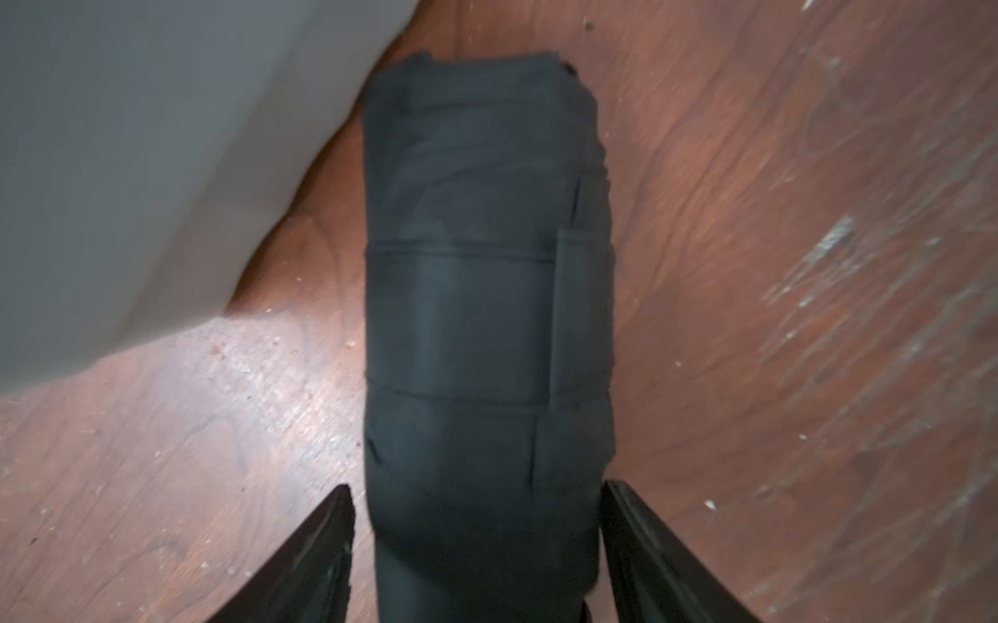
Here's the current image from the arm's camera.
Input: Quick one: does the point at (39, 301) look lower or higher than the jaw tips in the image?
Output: Higher.
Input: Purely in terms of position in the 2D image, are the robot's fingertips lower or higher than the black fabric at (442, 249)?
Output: Lower.
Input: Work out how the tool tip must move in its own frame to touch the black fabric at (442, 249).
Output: 0.3 inches left; 2.6 inches up; 0.3 inches forward.
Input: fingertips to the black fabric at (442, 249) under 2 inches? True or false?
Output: False.
